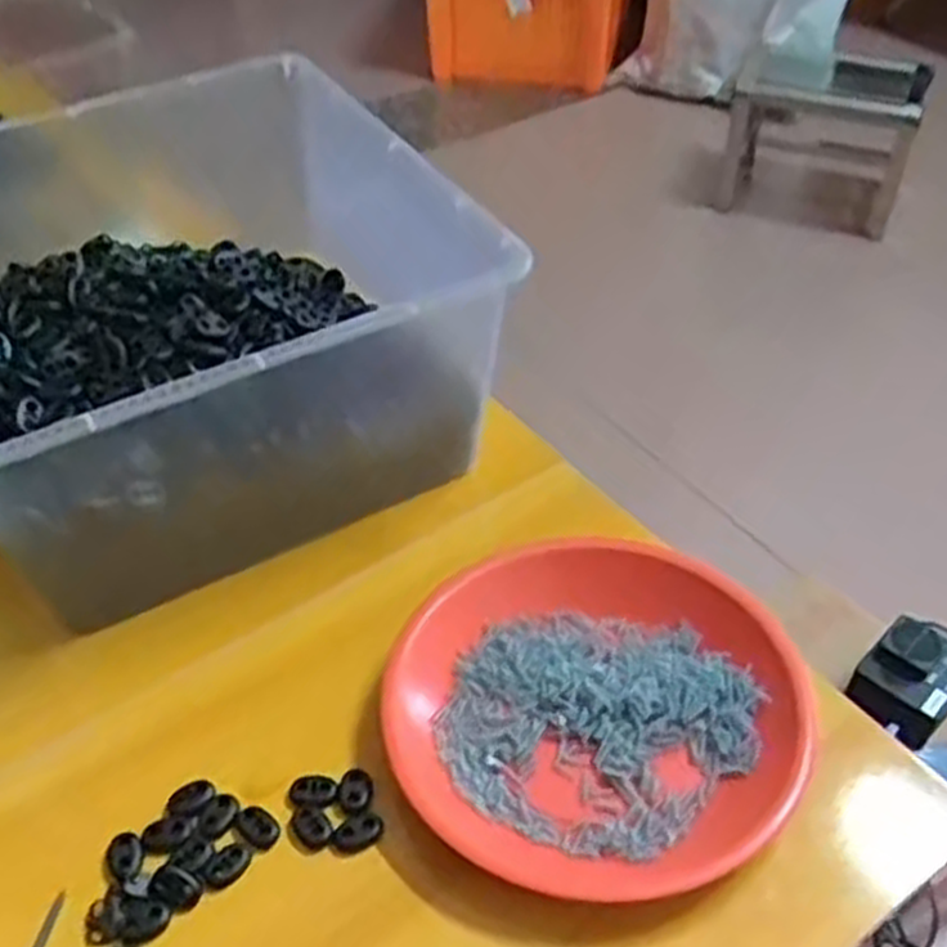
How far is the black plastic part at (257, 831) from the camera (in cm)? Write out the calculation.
Endpoints: (240, 810), (274, 844)
Real span ≈ 2.1 cm
Span in pixels = √((274 - 240)² + (844 - 810)²) = 48 px
Focal length ≈ 1020 px
Depth = focal length · real span / span in pixels = 1020 · 2.1 / 48 = 44.6 cm
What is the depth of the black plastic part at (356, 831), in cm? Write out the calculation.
Endpoints: (330, 846), (383, 822)
Real span ≈ 2.6 cm
Span in pixels = √((383 - 330)² + (846 - 822)²) = 58 px
Depth = focal length · real span / span in pixels = 1020 · 2.6 / 58 = 45.7 cm
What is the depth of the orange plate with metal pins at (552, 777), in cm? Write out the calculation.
Endpoints: (381, 721), (817, 721)
Real span ≈ 20.5 cm
Span in pixels = 817 - 381 = 436 px
Depth = focal length · real span / span in pixels = 1020 · 20.5 / 436 = 48.0 cm
